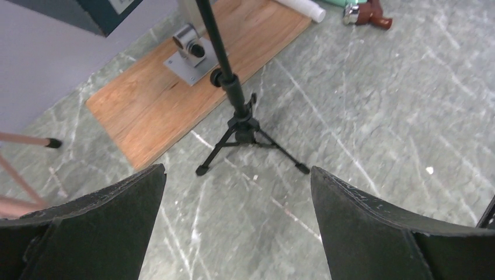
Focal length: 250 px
**Question:** Horizontal direction for moving the small black mic stand at (x=239, y=119) to the wooden board at (x=152, y=105)? (left/right)
**Answer:** left

**Question:** Would the fingertips undershoot the level of the wooden board at (x=152, y=105) were the gripper moved 60 cm forward along its axis?
**Answer:** nope

